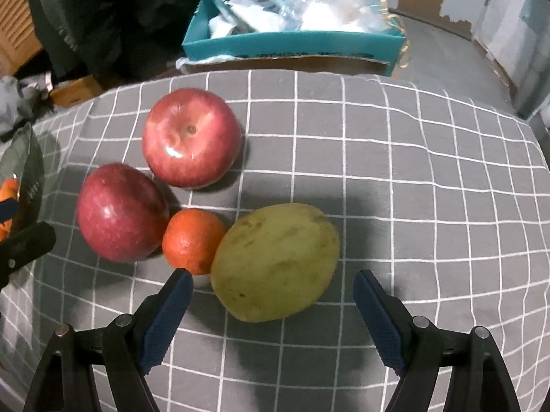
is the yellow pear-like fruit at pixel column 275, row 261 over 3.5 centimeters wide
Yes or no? yes
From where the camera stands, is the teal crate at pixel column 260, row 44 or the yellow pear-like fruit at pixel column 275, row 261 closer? the yellow pear-like fruit
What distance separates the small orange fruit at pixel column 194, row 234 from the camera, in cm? about 13.6 centimeters
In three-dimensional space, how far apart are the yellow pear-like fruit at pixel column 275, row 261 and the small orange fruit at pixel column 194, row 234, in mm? about 56 millimeters
